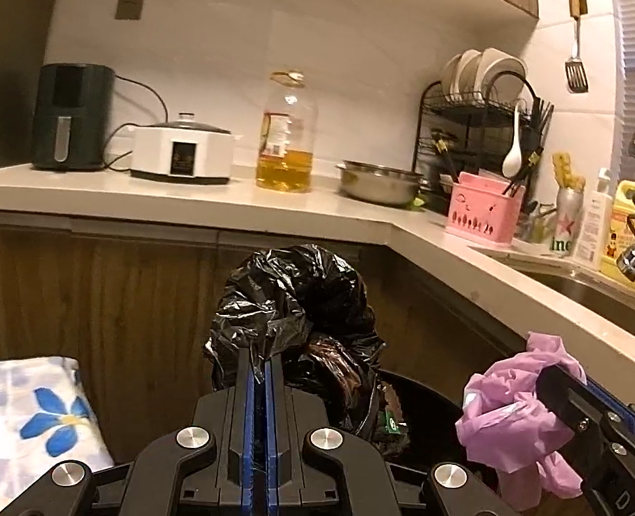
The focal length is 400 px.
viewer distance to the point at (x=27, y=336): 68.1 cm
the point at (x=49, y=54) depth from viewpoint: 96.0 cm
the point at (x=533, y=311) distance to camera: 40.6 cm
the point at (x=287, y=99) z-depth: 102.6 cm
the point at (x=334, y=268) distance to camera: 14.9 cm
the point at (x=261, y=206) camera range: 72.9 cm
